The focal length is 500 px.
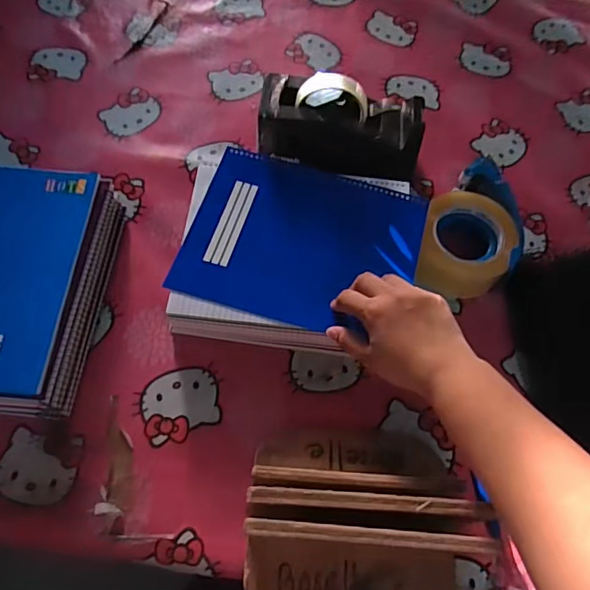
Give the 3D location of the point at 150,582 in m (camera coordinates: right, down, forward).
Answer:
(-0.147, 0.294, 0.509)

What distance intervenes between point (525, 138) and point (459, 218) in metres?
0.215

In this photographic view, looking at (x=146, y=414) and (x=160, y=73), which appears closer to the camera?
(x=146, y=414)

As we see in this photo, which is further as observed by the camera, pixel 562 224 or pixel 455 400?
pixel 562 224

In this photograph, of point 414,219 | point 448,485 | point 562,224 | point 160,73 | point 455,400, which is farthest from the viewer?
point 160,73

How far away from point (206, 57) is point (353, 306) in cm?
48.5

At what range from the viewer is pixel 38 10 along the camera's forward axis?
74.0 centimetres

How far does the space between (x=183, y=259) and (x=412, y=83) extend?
43.9 centimetres

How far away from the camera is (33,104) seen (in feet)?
2.191

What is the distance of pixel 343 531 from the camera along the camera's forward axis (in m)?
0.351

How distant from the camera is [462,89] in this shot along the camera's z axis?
0.720 meters

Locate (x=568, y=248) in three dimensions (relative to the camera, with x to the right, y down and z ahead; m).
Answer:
(0.329, -0.056, 0.598)

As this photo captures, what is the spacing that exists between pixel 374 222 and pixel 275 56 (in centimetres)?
33.9

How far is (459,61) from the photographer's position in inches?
29.38

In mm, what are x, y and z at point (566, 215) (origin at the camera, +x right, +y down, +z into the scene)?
(346, -102, 632)

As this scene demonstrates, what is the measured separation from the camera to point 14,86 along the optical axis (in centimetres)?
67.5

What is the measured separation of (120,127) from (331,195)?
305 millimetres

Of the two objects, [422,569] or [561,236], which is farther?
[561,236]

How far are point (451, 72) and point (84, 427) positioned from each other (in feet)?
2.239

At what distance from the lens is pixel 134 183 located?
0.618 meters

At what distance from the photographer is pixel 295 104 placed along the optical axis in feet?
1.897

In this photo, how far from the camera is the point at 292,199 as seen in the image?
1.863 feet

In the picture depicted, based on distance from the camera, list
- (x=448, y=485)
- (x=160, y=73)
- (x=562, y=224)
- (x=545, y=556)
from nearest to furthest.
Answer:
(x=545, y=556) → (x=448, y=485) → (x=562, y=224) → (x=160, y=73)
